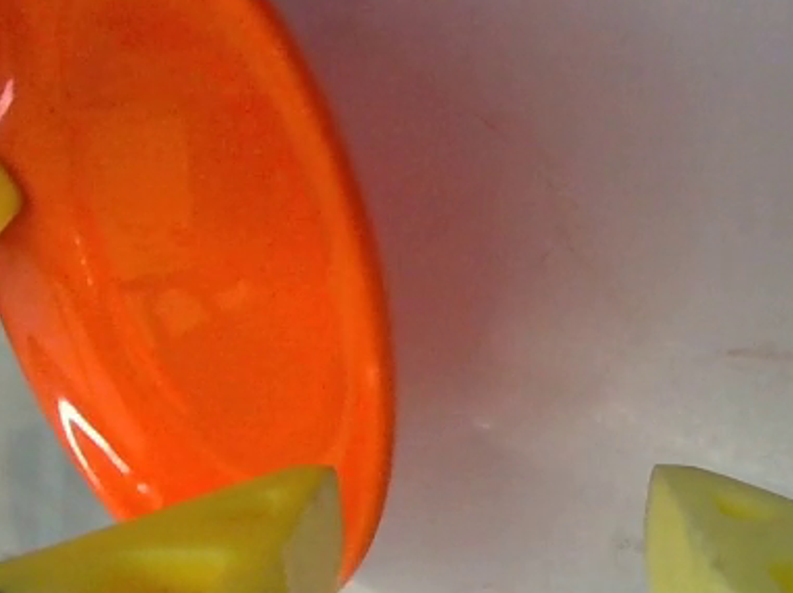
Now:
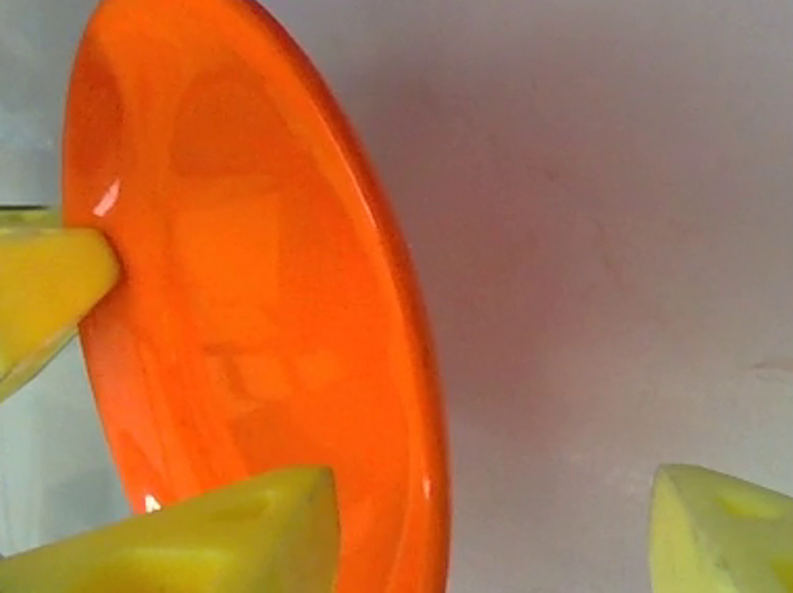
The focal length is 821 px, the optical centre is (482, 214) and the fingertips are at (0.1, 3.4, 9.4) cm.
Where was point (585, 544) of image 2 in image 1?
[539, 539]
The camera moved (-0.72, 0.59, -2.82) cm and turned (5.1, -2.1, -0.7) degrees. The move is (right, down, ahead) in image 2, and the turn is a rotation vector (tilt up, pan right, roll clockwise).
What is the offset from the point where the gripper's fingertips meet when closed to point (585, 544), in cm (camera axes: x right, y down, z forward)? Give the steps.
In image 1: (539, 539)
Lens distortion: small
Without the rotation = (539, 539) rotated by (-5.1, 2.1, 0.7) degrees = (568, 629)
Disparity in y = 629 − 544 = 85 px
Pixels from centre = 629 − 214 = 415 px
Depth = (focal length × move down − pixels from centre × move ahead) / disparity = (821 × 0.59 − 415 × (-2.82)) / 85 = (484.39 − (-1170.3)) / 85 = 1654.69 / 85 = 19.5 cm
Right of the camera = (x − centre x) × depth / focal length = (585 − 482) × 19.5 / 821 = 2.4 cm
Down from the camera = (y − centre y) × depth / focal length = (544 − 214) × 19.5 / 821 = 7.8 cm
Offset = (right, down, depth) − fingertips = (2.4, 7.8, 19.5) − (0.1, 3.4, 9.4) = (2.3, 4.4, 10.1) cm
Between the fingers? no
